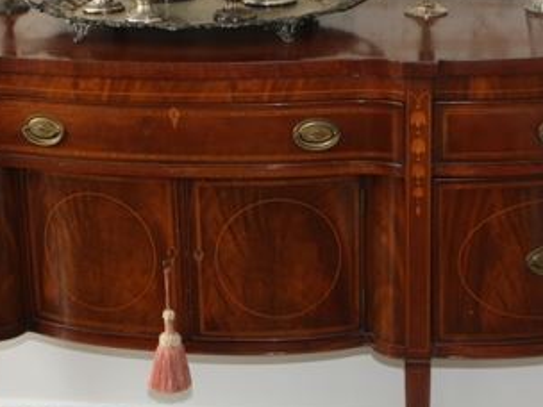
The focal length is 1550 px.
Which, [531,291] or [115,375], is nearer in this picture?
[531,291]

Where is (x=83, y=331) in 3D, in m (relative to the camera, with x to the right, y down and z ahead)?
(-0.34, 0.23, 2.79)

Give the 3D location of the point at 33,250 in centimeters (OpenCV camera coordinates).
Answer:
(-43, 8, 278)

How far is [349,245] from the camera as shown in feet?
8.77

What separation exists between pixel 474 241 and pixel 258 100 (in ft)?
1.42

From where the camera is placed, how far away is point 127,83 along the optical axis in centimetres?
256

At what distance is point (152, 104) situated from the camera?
2.57 m

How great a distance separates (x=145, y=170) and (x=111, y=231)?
0.16 metres

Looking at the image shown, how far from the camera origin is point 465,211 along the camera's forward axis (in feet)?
8.46

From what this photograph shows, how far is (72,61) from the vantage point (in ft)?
8.42

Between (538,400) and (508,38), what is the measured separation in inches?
37.1

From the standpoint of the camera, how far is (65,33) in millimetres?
2776

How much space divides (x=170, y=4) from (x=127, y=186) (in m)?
0.39

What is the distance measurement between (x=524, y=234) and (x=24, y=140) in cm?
86

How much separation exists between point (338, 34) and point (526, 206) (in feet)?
1.47

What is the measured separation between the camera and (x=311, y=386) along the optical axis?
131 inches

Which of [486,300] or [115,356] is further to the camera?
[115,356]

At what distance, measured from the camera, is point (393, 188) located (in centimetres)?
259

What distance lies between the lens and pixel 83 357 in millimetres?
3400

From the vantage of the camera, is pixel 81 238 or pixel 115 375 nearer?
pixel 81 238

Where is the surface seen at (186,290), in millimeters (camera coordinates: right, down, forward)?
(-149, 152, 2716)
